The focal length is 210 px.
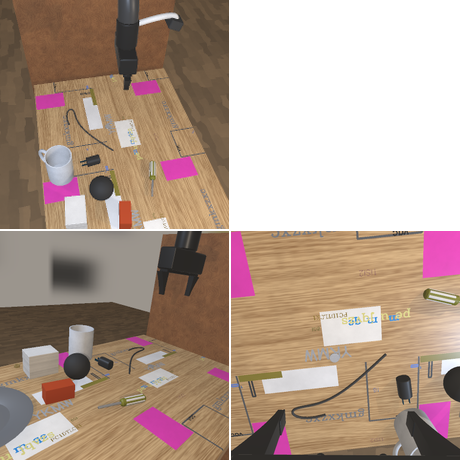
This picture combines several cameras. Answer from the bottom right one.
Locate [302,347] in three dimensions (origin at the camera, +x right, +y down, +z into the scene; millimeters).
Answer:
(-79, 4, 388)

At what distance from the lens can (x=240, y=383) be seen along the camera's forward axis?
404 millimetres

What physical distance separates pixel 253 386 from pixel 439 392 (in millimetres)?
371

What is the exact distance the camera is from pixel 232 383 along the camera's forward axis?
40.3 centimetres

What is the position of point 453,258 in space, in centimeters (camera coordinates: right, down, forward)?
(17.7, -14.3, 35.4)

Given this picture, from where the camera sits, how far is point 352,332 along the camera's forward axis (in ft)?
1.263

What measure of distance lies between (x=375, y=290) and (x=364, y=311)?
39 millimetres

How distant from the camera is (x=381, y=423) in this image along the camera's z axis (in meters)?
0.455

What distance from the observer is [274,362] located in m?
0.395

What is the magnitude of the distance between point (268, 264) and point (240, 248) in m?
0.045

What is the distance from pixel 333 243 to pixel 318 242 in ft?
0.079

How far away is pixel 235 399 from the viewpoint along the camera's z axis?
16.32 inches

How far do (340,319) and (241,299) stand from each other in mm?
169

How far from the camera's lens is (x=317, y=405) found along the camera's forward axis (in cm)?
43.1

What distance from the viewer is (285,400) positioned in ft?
1.386

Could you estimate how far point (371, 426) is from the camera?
456mm

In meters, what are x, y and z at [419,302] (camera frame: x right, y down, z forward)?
(0.129, -0.075, 0.375)
